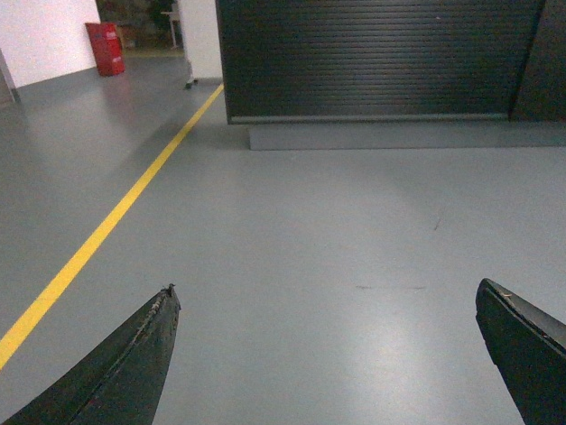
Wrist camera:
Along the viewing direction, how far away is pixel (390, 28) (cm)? About 157.7 cm
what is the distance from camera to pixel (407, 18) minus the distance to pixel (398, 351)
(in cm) About 80.8 cm
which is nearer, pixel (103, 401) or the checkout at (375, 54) Pixel (103, 401)
